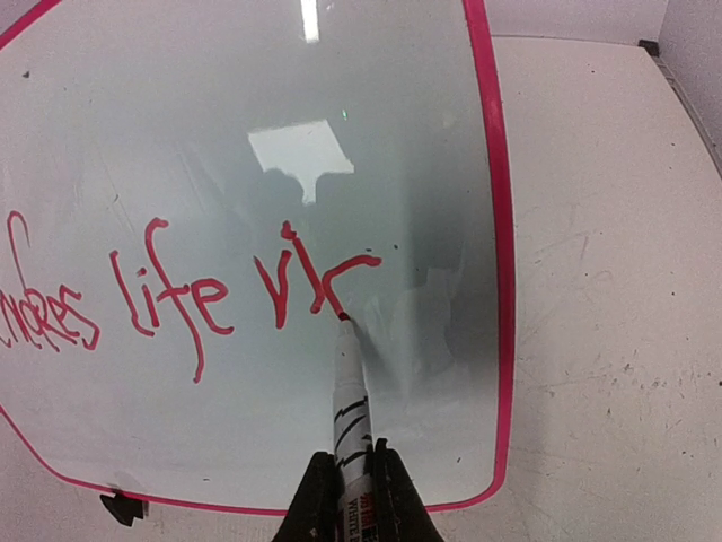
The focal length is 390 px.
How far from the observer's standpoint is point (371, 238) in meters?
0.12

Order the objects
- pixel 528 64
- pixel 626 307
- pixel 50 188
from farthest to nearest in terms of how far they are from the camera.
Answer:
pixel 528 64
pixel 626 307
pixel 50 188

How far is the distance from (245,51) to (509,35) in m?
0.48

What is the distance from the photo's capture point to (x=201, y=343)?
0.15 metres

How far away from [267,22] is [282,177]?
48mm

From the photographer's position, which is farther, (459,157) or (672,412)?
(672,412)

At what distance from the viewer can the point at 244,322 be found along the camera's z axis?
0.460ft

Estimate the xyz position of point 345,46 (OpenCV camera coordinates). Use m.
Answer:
(-0.002, -0.063, 0.096)

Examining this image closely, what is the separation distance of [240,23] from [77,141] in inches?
2.99

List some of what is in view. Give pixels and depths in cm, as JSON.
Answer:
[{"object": "marker", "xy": [348, 390], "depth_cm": 10.5}]

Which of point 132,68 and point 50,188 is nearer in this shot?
point 132,68

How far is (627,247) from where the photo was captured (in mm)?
251

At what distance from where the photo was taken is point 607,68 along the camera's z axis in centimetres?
34.6

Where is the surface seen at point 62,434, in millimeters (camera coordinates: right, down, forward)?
(-199, 111, 199)

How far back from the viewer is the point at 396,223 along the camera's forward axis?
118mm

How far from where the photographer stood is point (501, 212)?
0.11m

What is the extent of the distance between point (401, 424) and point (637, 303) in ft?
0.67

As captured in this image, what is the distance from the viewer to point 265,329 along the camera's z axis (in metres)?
0.14
